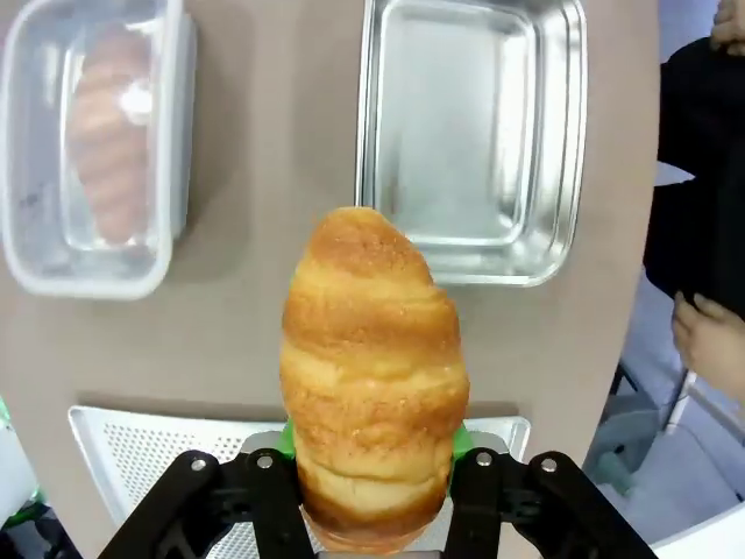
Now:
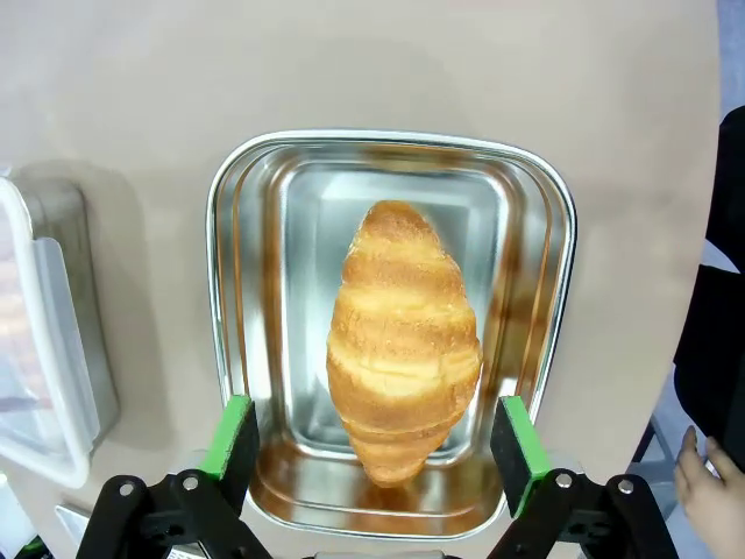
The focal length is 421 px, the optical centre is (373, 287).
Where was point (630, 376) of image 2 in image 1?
[629, 171]
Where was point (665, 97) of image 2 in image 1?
out of view
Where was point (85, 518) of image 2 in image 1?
[107, 411]
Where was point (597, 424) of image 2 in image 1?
[613, 213]
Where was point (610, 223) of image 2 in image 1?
[597, 53]
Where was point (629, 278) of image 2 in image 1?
[616, 93]
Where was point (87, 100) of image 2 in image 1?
out of view
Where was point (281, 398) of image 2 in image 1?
[374, 172]
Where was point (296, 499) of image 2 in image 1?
hidden
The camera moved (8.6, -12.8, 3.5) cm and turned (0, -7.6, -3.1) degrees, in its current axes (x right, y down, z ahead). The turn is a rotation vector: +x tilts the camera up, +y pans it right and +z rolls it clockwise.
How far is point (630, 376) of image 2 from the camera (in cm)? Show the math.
Same point in image 1: (629, 171)
Lens distortion: too large to triangulate
Depth ≈ 20.6 cm
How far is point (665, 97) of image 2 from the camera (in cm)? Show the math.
Same point in image 1: out of view, so can't triangulate
Depth ≈ 15.6 cm
